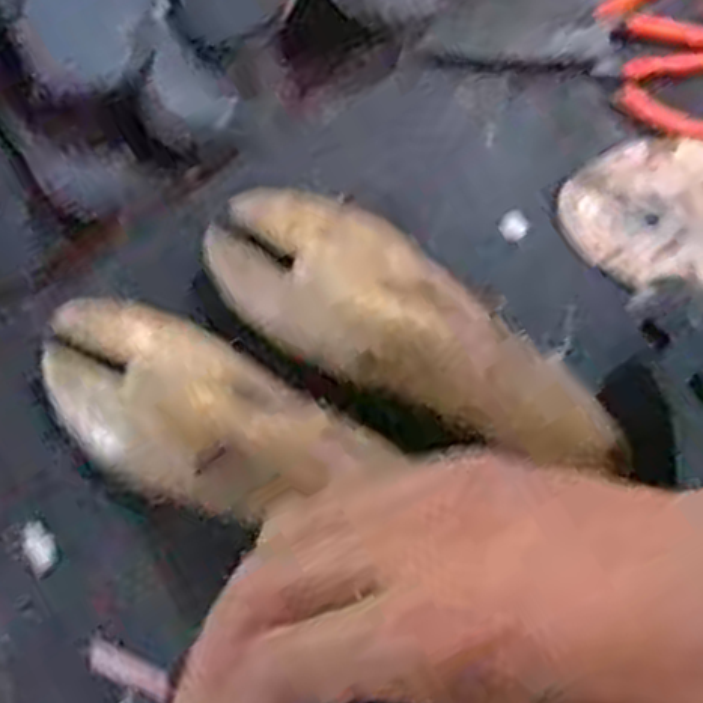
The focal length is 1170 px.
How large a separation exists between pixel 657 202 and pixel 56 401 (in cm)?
33.9

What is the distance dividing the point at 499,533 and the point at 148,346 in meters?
0.354

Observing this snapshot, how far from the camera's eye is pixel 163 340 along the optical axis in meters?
0.612

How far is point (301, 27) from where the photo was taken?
25.55 inches

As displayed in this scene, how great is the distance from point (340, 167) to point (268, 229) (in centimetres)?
7.1

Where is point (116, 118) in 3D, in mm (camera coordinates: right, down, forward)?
(-133, -132, 649)

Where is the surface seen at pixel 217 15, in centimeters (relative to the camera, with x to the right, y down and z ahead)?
(-7.6, -19.1, 64.6)

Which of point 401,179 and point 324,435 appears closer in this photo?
point 324,435

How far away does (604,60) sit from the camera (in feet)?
2.132

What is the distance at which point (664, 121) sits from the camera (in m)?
0.638

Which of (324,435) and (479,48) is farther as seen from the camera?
(479,48)

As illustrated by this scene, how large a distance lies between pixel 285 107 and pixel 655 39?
0.709ft

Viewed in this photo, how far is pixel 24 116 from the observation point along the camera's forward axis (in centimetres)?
63.9

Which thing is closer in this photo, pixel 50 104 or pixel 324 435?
pixel 324 435

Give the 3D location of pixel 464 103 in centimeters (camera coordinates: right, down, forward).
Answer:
(6.3, -14.0, 64.7)

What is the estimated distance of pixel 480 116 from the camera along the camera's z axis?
64.6 cm

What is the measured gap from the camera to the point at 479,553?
0.290 meters

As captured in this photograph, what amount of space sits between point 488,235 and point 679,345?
13.7 cm

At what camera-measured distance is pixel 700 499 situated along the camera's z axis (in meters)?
0.317

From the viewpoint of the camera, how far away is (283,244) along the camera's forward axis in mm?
611

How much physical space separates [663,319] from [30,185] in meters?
0.345
